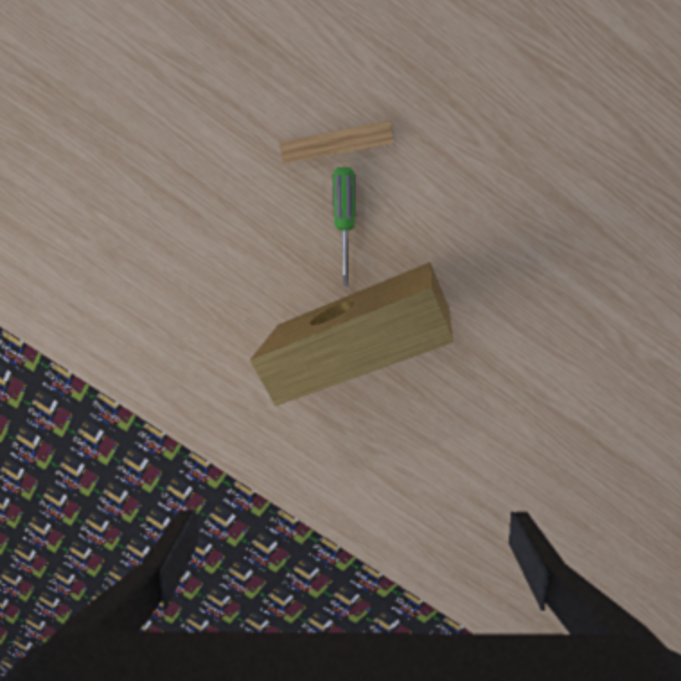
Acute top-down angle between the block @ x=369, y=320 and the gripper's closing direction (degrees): 25°
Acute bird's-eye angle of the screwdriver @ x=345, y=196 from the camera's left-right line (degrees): 88°
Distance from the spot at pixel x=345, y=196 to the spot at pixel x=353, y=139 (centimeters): 4.1 cm
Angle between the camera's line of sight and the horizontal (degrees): 66°
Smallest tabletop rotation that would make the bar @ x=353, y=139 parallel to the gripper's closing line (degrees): 10°
